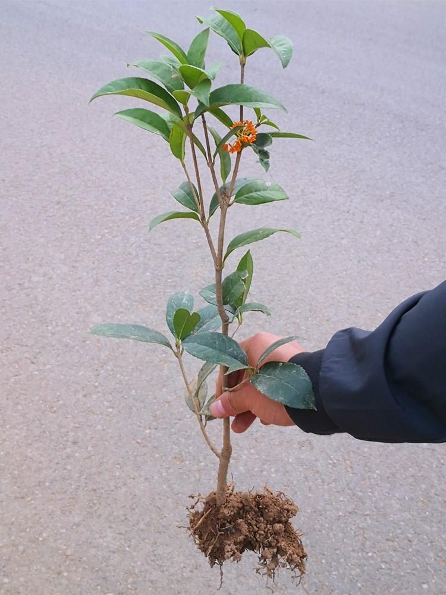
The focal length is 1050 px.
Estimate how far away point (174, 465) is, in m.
1.51
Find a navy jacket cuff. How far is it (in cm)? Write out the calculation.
Position in the image: (310, 415)
Endpoints: (307, 351), (316, 433)
Apparent span = √((316 − 307)² + (433 − 351)²) = 82 px
Actual span ≈ 8.3 cm
Depth = focal length × actual span / apparent span = 1050 × 8.3 / 82 = 106.3 cm
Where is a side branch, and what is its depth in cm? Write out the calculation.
Position in the image: (195, 407)
Endpoints: (176, 347), (218, 458)
Apparent span = √((218 − 176)² + (458 − 347)²) = 119 px
Actual span ≈ 12.7 cm
Depth = focal length × actual span / apparent span = 1050 × 12.7 / 119 = 112.1 cm
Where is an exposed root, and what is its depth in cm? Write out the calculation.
Position in the image: (248, 530)
Endpoints: (189, 512), (302, 547)
Apparent span = √((302 − 189)² + (547 − 512)²) = 118 px
Actual span ≈ 13.3 cm
Depth = focal length × actual span / apparent span = 1050 × 13.3 / 118 = 118.3 cm
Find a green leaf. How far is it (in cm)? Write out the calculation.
Position in the image: (141, 93)
Endpoints: (101, 87), (179, 106)
Apparent span = √((179 − 101)² + (106 − 87)²) = 80 px
Actual span ≈ 7.1 cm
Depth = focal length × actual span / apparent span = 1050 × 7.1 / 80 = 93.2 cm
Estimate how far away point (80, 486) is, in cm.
145.8
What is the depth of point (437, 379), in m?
0.98
